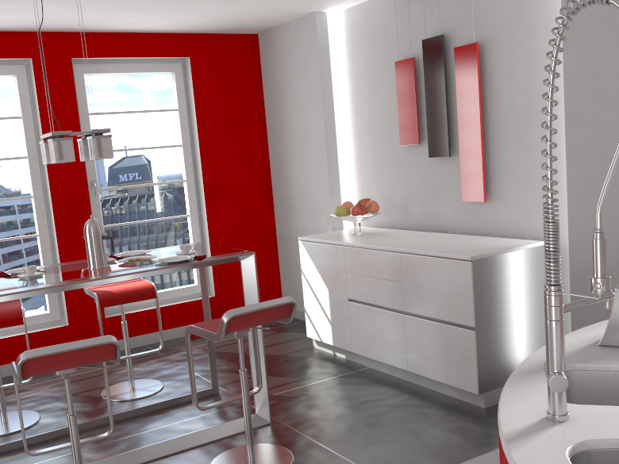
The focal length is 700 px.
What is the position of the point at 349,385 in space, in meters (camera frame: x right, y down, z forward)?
(0.26, 1.00, 4.53)

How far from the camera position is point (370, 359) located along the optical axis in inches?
191

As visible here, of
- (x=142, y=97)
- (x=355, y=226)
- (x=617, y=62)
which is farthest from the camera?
(x=142, y=97)

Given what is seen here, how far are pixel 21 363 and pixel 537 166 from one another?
3052 millimetres

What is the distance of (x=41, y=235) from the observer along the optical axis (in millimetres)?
5593

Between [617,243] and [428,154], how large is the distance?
1627 mm

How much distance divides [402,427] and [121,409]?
1.82 metres

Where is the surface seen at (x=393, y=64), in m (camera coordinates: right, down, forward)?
(0.61, -1.23, 5.22)

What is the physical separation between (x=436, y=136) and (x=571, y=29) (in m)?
1.32

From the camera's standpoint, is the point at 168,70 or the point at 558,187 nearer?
the point at 558,187

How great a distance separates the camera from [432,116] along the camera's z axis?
485 centimetres

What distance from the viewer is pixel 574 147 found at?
375 centimetres

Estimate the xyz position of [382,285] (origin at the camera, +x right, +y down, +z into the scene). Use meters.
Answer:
(0.47, 0.35, 4.55)

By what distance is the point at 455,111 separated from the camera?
4.74m

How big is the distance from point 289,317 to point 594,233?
2.10 m

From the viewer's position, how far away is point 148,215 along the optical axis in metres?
6.07

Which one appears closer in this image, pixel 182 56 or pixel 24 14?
pixel 24 14

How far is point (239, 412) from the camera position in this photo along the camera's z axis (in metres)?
4.21

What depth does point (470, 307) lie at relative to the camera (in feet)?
12.8

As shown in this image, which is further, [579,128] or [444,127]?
[444,127]

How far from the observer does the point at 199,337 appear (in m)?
3.49

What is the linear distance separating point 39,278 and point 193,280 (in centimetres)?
276

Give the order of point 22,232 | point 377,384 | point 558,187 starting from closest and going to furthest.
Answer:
1. point 558,187
2. point 377,384
3. point 22,232
